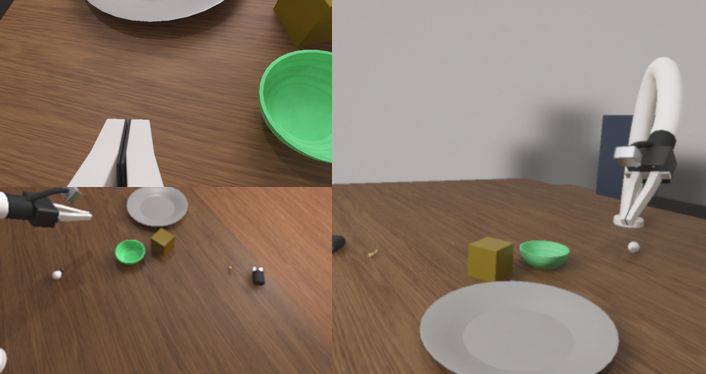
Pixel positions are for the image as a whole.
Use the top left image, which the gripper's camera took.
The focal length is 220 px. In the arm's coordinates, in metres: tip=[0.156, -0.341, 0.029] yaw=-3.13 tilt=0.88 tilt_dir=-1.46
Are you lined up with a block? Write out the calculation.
Block: pixel (306, 12)
Spot straight below the gripper: (151, 163)
Error right in the picture: about 0.156 m
Error up in the picture: about 0.140 m
Picture right, in the arm's axes = (cos(yaw), sin(yaw)) = (cos(-3.13), sin(-3.13)) = (-1.000, -0.012)
Picture up, in the arm's axes = (-sin(yaw), cos(yaw)) = (0.012, -1.000)
Move = error right * picture right + error up * picture up = 0.156 * (-1.000, -0.012) + 0.140 * (0.012, -1.000) = (-0.154, -0.142) m
New position = tip + move = (0.156, -0.341) + (-0.154, -0.142) = (0.002, -0.483) m
Length of the move = sqrt((-0.154)^2 + (-0.142)^2) = 0.209 m
Lined up (within 0.02 m)? 0.209 >= 0.02, so no
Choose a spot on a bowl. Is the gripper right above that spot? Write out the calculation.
Bowl: pixel (300, 102)
Spot straight below the gripper: (151, 163)
Error right in the picture: about 0.145 m
Error up in the picture: about 0.058 m
Picture right, in the arm's axes = (cos(yaw), sin(yaw)) = (cos(-3.13), sin(-3.13)) = (-1.000, -0.012)
Picture up, in the arm's axes = (-sin(yaw), cos(yaw)) = (0.012, -1.000)
Move = error right * picture right + error up * picture up = 0.145 * (-1.000, -0.012) + 0.058 * (0.012, -1.000) = (-0.144, -0.060) m
New position = tip + move = (0.156, -0.341) + (-0.144, -0.060) = (0.012, -0.401) m
Length of the move = sqrt((-0.144)^2 + (-0.060)^2) = 0.156 m
Lined up (within 0.02 m)? 0.156 >= 0.02, so no
